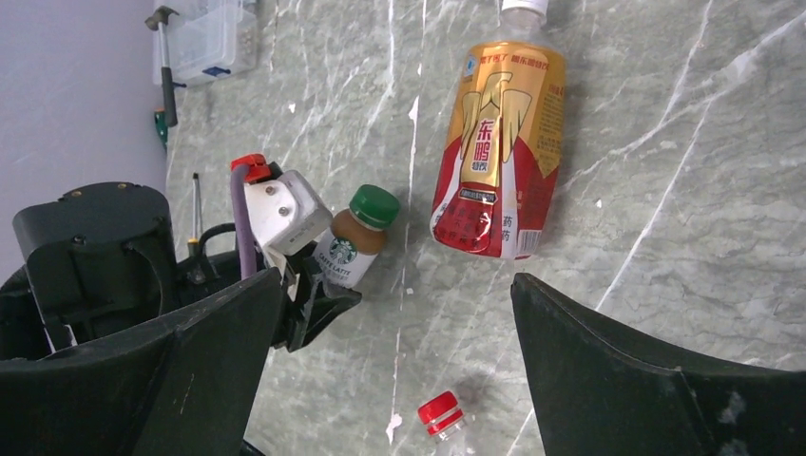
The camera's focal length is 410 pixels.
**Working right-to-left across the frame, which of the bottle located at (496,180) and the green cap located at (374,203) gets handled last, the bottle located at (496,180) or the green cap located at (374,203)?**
The green cap.

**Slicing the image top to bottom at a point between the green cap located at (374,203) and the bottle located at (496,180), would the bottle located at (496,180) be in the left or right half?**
Right.

